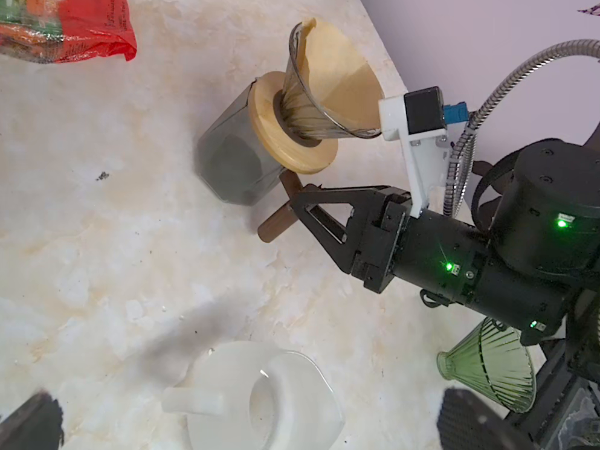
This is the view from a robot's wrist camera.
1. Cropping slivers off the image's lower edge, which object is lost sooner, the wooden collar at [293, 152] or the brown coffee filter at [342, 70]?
the wooden collar
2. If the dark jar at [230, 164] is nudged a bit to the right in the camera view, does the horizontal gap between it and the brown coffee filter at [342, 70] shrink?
yes
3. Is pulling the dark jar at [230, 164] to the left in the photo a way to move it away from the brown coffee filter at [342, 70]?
yes
